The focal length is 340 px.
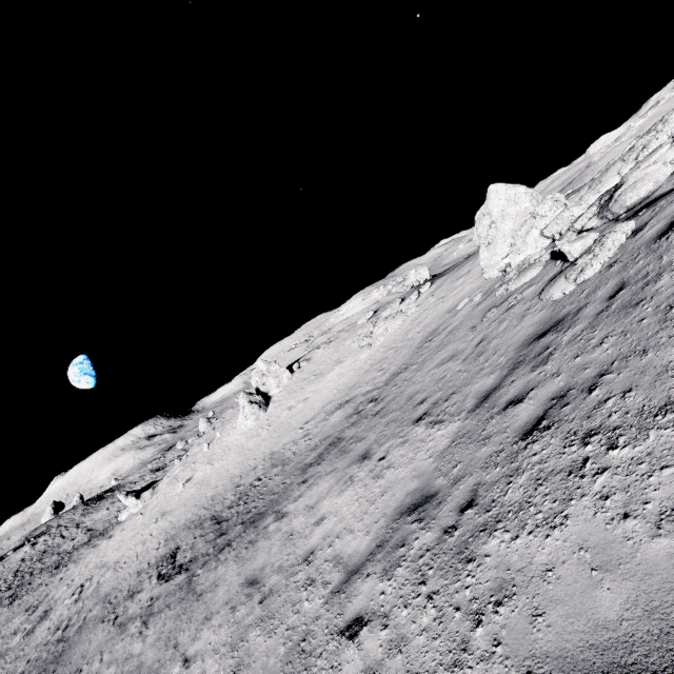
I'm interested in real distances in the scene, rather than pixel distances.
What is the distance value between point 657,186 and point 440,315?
33.0ft

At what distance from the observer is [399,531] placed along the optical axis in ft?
18.6

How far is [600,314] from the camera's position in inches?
215

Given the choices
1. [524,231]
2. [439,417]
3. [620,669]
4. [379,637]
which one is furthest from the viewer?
[524,231]

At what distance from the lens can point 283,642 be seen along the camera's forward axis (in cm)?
599

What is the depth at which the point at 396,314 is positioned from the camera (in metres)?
24.1

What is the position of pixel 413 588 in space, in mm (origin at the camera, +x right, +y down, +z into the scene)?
(983, 3235, 4340)

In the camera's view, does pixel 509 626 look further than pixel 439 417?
No

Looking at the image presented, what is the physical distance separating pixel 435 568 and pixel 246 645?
5108 millimetres

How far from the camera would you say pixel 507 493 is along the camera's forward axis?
13.6ft

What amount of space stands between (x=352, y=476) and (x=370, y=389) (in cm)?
779

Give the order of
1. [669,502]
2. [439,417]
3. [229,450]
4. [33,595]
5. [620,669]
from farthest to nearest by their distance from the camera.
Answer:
[33,595], [229,450], [439,417], [669,502], [620,669]

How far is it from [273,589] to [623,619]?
755 cm

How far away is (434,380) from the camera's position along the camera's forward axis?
10422mm

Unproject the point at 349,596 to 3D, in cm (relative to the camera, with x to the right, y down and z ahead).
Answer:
(20, 419, 545)

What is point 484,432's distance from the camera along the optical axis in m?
5.77

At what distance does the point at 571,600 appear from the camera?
2.71 m

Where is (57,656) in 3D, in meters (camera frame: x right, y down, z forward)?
(-12.21, 13.96, 14.72)

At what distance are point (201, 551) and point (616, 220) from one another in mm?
18657

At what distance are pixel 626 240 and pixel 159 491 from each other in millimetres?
36511

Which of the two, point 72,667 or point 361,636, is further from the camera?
point 72,667

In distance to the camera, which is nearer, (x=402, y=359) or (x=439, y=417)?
(x=439, y=417)

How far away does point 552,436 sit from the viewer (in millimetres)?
4223
